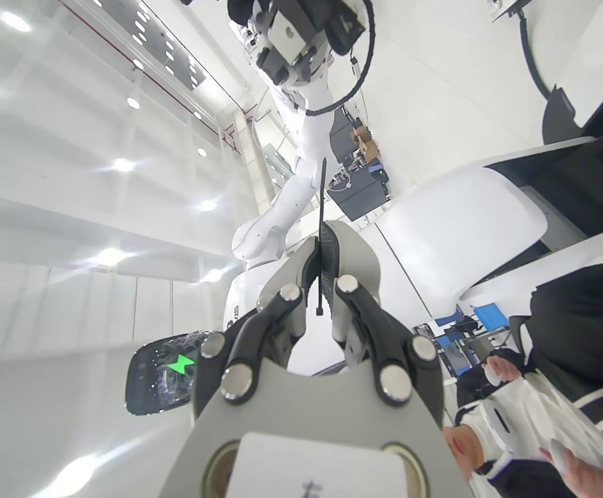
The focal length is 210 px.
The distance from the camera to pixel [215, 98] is 6.91 meters.
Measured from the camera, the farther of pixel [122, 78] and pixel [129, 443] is pixel [122, 78].
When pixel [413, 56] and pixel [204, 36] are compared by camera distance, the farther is pixel [204, 36].
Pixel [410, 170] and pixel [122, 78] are 6.86 meters apart.
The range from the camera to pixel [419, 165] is 2.65 meters.
